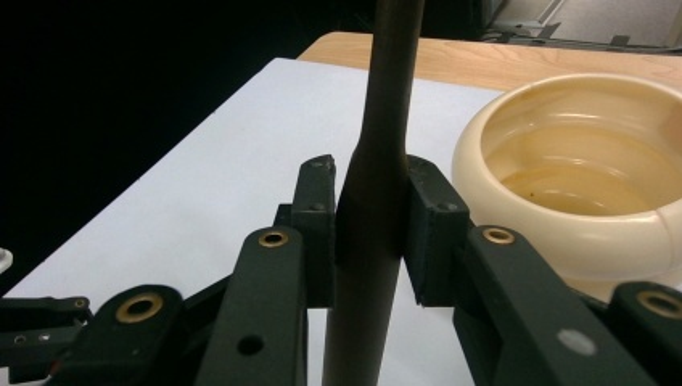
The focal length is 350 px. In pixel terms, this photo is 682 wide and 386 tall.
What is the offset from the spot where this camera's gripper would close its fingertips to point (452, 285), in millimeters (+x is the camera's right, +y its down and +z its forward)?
(17, 14, -34)

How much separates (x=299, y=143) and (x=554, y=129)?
23.2 cm

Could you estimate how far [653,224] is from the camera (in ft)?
0.371

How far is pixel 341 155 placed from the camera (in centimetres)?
32.8

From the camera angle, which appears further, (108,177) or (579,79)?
(108,177)

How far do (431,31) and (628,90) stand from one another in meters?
1.452

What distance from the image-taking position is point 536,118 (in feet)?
0.606

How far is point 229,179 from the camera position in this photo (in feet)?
1.173

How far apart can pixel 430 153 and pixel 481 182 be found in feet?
0.513

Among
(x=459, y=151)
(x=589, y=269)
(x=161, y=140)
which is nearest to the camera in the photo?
(x=589, y=269)

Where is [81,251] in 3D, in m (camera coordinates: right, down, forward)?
(-0.268, 0.061, 0.359)

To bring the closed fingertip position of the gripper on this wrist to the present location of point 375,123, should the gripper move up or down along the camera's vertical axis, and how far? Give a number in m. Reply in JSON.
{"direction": "up", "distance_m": 0.023}

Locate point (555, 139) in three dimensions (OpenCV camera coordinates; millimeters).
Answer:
(119, -30, 192)

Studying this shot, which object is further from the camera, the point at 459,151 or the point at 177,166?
the point at 177,166

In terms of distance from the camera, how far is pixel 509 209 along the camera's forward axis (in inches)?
5.26

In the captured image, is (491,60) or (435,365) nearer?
(435,365)

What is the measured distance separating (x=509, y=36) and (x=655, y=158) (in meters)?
1.563

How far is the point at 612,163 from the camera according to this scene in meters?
0.184

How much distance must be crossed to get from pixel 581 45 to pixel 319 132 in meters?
1.406

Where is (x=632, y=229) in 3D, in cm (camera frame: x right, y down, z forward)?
(9.7, 1.2, 11.5)

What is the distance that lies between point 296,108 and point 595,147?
0.293m

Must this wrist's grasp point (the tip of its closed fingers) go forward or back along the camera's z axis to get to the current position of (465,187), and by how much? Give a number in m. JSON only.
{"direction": "forward", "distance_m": 0.039}

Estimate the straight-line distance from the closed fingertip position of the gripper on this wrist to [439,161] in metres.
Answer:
0.193

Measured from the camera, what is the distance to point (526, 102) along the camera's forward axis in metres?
0.176

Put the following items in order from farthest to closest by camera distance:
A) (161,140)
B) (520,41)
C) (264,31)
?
(520,41) > (264,31) > (161,140)

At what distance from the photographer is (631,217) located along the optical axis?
4.58 inches

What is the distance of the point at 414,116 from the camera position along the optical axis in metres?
0.333
